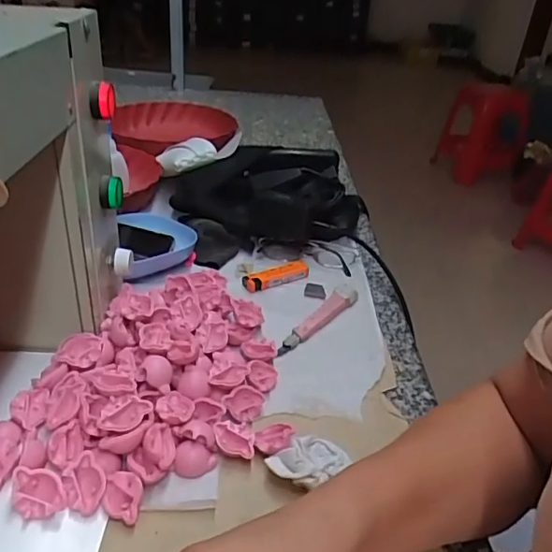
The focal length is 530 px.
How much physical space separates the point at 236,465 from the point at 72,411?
12.7cm

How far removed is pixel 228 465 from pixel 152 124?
2.760 feet

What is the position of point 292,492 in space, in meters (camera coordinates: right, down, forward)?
(0.012, 0.156, 0.386)

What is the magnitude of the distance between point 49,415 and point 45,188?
168 mm

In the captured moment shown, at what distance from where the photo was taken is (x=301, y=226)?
66.7 cm

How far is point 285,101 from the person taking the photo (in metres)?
1.318

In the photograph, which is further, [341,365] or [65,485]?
[341,365]

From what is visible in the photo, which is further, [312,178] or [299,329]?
[312,178]

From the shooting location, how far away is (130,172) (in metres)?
0.829

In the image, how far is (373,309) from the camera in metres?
0.582

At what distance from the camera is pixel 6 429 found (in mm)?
378

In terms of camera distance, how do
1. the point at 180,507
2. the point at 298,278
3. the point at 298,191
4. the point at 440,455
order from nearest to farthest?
the point at 440,455 < the point at 180,507 < the point at 298,278 < the point at 298,191

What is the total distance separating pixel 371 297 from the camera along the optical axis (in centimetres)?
60.2

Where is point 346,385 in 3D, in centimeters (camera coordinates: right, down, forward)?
(6.4, 9.9, 48.3)

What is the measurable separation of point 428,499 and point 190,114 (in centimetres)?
97.2

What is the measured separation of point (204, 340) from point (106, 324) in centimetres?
9.2

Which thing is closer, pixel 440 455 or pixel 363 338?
pixel 440 455

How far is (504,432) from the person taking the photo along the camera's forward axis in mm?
359

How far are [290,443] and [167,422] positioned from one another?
0.311 ft

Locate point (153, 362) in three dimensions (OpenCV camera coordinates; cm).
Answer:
(-9.9, 7.0, 43.3)

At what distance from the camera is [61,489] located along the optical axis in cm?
34.3

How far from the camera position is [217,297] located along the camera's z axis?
53.4 cm

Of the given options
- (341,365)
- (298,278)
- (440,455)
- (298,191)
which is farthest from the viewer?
(298,191)
